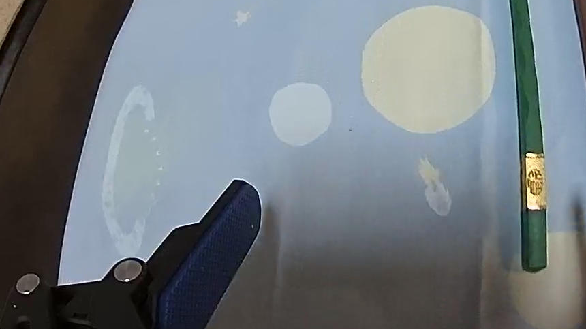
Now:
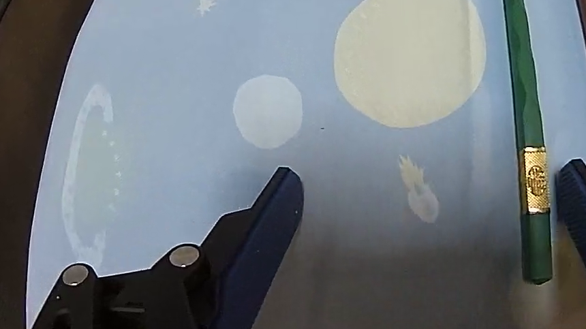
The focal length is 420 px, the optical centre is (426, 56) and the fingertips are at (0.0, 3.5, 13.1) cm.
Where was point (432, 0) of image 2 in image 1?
[449, 21]
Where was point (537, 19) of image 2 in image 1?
[542, 40]
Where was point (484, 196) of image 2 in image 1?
[490, 194]
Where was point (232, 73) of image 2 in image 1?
[265, 81]
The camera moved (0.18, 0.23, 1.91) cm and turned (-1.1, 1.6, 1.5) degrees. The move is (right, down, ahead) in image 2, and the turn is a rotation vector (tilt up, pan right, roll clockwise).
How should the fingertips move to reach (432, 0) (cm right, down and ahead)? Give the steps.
Match in image 1: (449, 21)
Lens distortion: too large to triangulate
Depth by eye: about 14.8 cm
Right of the camera = (x - centre x) * depth / focal length = (432 - 426) * 14.8 / 420 = 0.2 cm
Down from the camera = (y - centre y) * depth / focal length = (0 - 56) * 14.8 / 420 = -2.0 cm
Offset = (right, down, depth) - fingertips = (0.2, -2.0, 14.8) - (0.0, 3.5, 13.1) = (0.2, -5.5, 1.7) cm
If I closed now, would that point be between the fingertips? no
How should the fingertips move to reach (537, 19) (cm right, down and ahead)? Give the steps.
Match in image 1: (542, 40)
Lens distortion: small
Corrected for the turn = (542, 40) rotated by (1.1, -1.6, -1.5) degrees = (529, 29)
Parallax in y = 29 - 19 = 10 px
Pixels from centre = 29 - 56 = -27 px
Depth = (focal length * move down - pixels from centre * move ahead) / parallax = (420 * 0.23 - (-27) * 1.91) / 10 = (96.6 - (-51.57)) / 10 = 148.17 / 10 = 14.8 cm
Right of the camera = (x - centre x) * depth / focal length = (537 - 426) * 14.8 / 420 = 3.9 cm
Down from the camera = (y - centre y) * depth / focal length = (19 - 56) * 14.8 / 420 = -1.3 cm
Offset = (right, down, depth) - fingertips = (3.9, -1.3, 14.8) - (0.0, 3.5, 13.1) = (3.9, -4.8, 1.7) cm
If I closed now, would that point be between the fingertips? no
